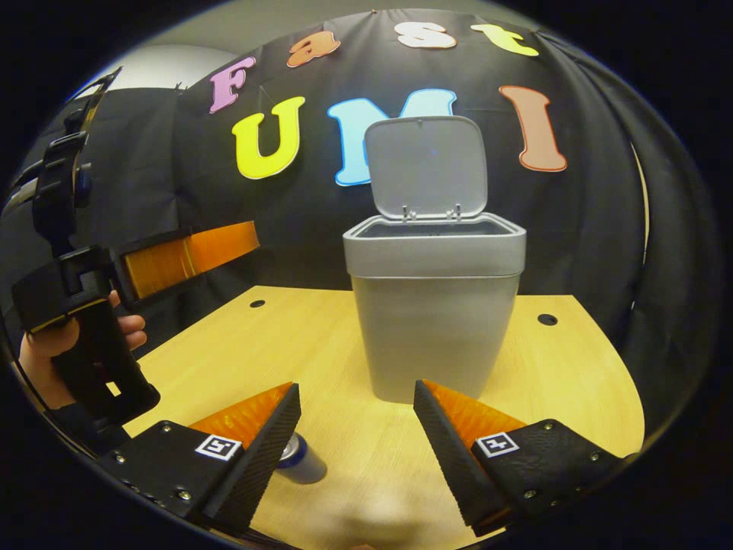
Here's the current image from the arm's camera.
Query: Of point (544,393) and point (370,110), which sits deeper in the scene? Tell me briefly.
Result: Point (370,110).
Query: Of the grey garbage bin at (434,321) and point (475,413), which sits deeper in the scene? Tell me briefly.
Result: The grey garbage bin at (434,321).
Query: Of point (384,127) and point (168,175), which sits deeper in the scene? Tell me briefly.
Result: Point (168,175).
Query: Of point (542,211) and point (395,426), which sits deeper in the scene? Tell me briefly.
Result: Point (542,211).
